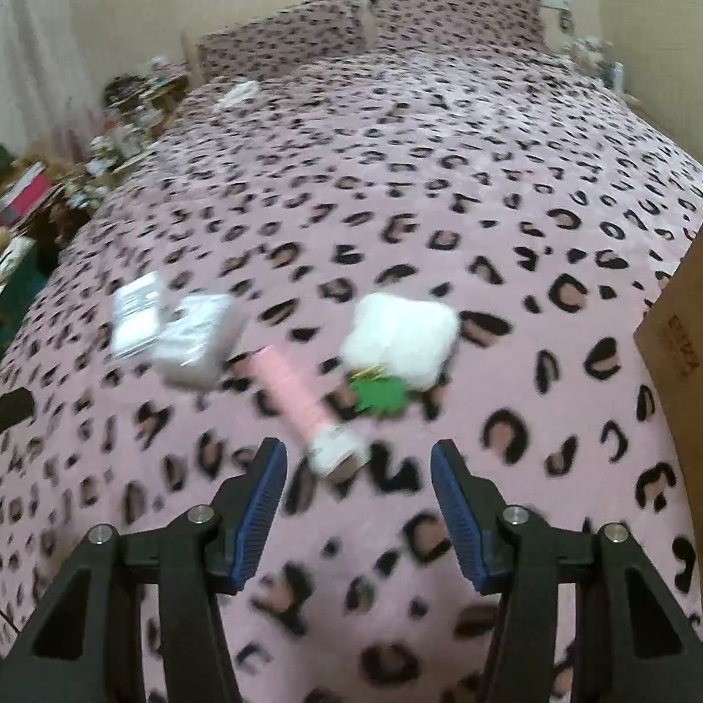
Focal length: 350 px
If a cursor moved straight across the picture from right to left, would it pass the pink tube before the white plush toy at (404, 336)?
No.
In a left-right mirrored copy of the photo, which side of the pink tube is the white plush toy on, left or right?
Left.
